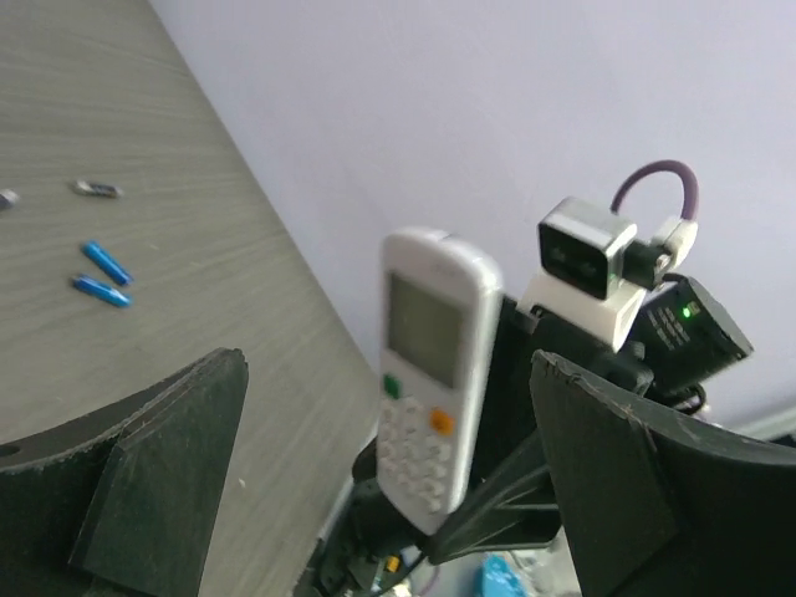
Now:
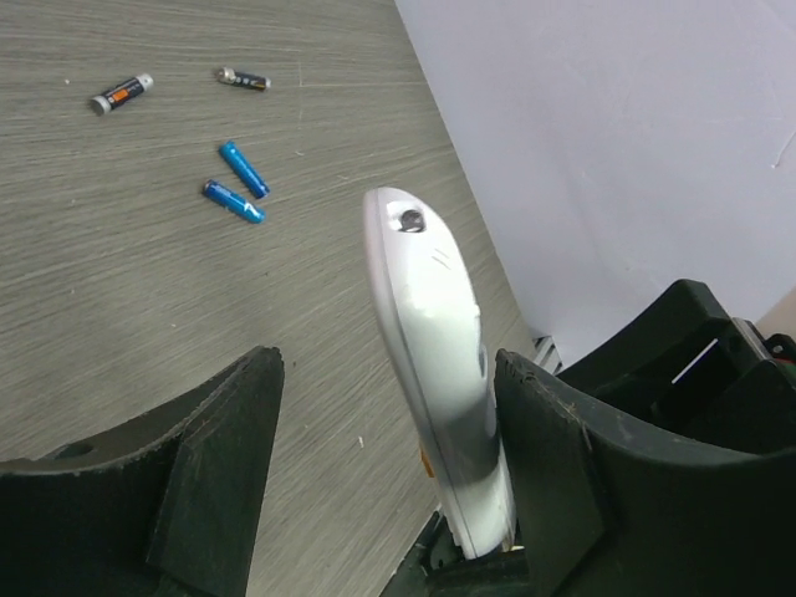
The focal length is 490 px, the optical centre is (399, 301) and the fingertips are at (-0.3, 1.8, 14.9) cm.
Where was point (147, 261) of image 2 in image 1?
[28, 347]
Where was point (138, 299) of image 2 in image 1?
[24, 379]
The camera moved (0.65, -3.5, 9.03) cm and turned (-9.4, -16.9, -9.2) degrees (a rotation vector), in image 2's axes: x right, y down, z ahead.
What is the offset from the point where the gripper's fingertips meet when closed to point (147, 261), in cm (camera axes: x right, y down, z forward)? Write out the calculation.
Same point in image 1: (28, 347)
Lens distortion: small
Without the rotation = (28, 347) rotated by (9.4, 16.9, 9.2) degrees = (220, 225)
Shift in x = 220 - 147 = 73 px
Pixels from centre = 220 - 399 = -179 px
Depth = (focal length × move right - pixels from centre × move ahead) / shift = (490 × 0.65 - (-179) × 9.03) / 73 = (318.5 - (-1616.37)) / 73 = 1934.87 / 73 = 26.5 cm
Right of the camera = (x - centre x) × depth / focal length = (147 - 399) × 26.5 / 490 = -13.6 cm
Down from the camera = (y - centre y) × depth / focal length = (261 - 301) × 26.5 / 490 = -2.2 cm
From the fingertips = (right, down, depth) - fingertips = (-13.6, -2.2, 26.5) - (-0.3, 1.8, 14.9) = (-13.3, -4.0, 11.6) cm
Is that point where the fingertips would close? no
